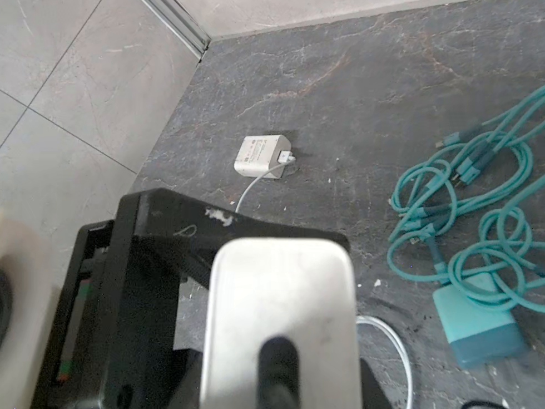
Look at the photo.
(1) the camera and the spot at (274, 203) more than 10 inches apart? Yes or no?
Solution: yes
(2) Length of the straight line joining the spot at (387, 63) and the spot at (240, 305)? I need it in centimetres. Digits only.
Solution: 38.9
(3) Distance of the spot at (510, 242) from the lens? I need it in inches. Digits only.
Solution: 9.8
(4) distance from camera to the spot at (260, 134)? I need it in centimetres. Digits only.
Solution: 49.0
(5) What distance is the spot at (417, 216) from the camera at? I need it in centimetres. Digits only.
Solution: 30.5
